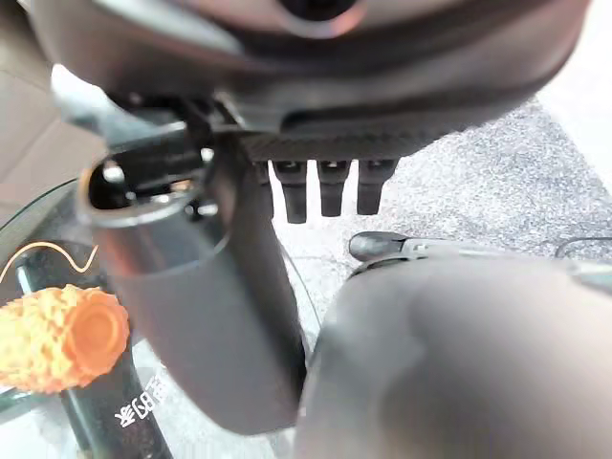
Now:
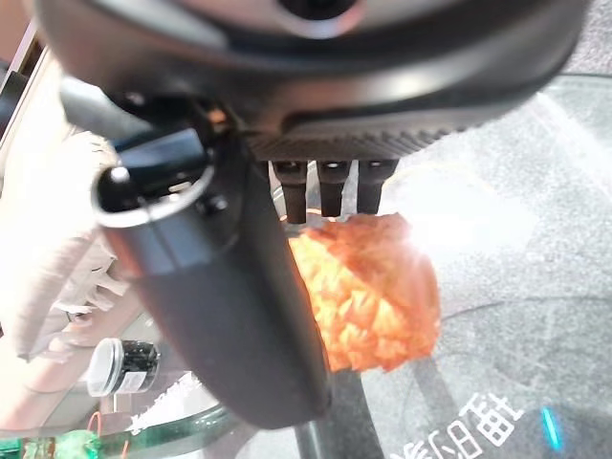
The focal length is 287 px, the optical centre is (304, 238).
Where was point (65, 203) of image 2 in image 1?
out of view
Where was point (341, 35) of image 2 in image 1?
on the gripper
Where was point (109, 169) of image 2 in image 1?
on the gripper
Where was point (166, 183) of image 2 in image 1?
on the gripper
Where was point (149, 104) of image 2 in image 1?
on the gripper
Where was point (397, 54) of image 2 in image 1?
on the gripper
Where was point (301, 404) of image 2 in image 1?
on the gripper
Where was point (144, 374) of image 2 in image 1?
out of view
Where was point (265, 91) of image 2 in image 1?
on the gripper
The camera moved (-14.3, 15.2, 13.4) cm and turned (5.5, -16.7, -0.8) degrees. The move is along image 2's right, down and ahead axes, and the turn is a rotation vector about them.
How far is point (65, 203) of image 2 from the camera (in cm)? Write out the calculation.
Same point in image 1: out of view, so can't triangulate
Depth ≈ 51.1 cm
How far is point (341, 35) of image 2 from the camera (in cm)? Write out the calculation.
Same point in image 1: it moves with the camera, so can't triangulate
Depth ≈ 4.0 cm
